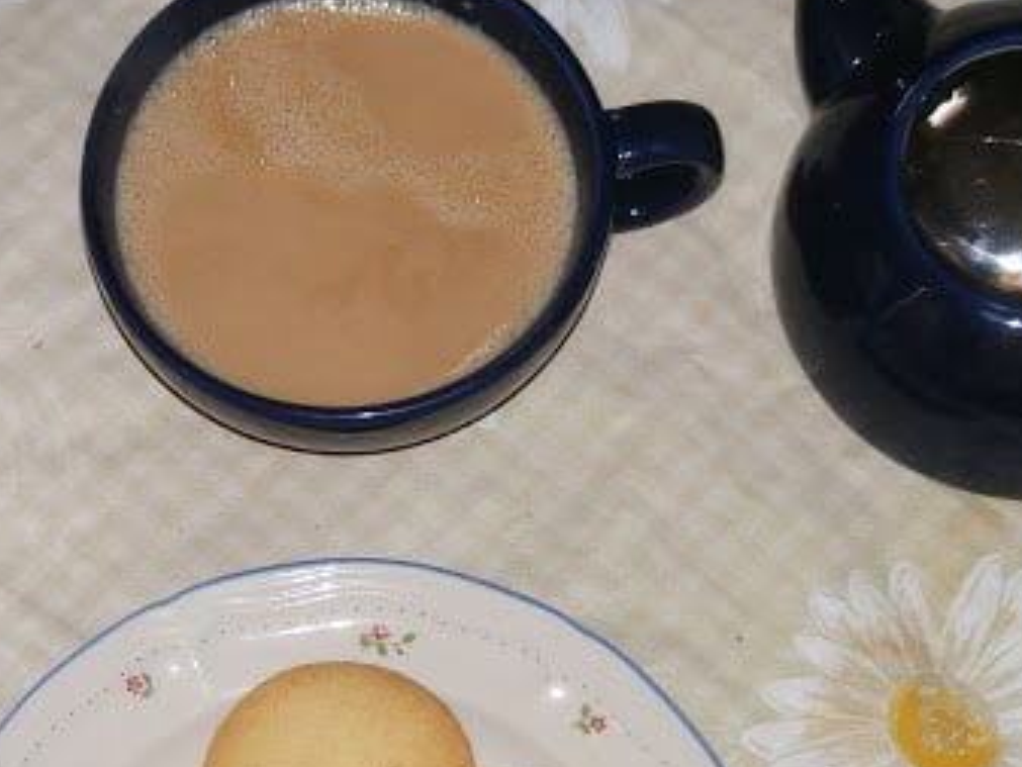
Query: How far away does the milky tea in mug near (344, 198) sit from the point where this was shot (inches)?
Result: Maybe 27.4 inches.
